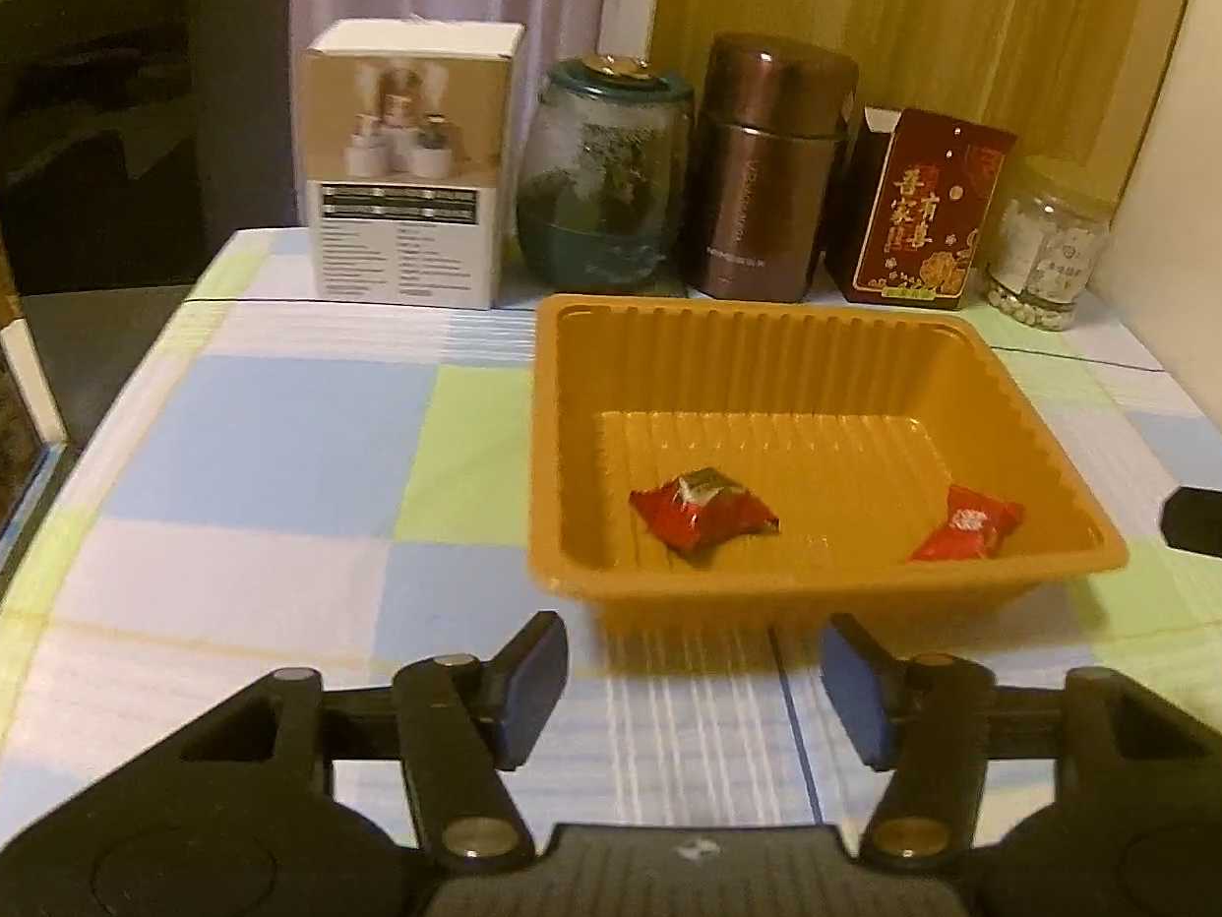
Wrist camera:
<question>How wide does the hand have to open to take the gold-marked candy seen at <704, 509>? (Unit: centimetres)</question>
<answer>About 3.8cm.</answer>
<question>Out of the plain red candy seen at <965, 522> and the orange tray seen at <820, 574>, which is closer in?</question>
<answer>The orange tray.</answer>
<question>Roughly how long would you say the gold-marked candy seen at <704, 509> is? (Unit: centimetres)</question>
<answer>About 5.4cm.</answer>
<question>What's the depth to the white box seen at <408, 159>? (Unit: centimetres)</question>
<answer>About 41.3cm.</answer>
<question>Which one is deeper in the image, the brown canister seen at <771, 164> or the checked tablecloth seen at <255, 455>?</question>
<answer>The brown canister.</answer>
